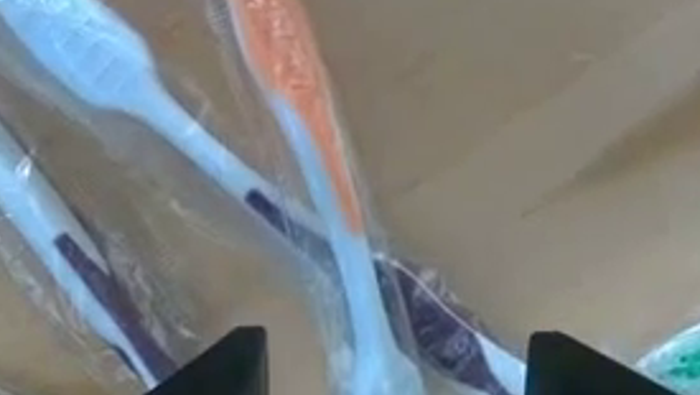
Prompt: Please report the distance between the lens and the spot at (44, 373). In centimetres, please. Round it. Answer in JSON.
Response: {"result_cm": 14}

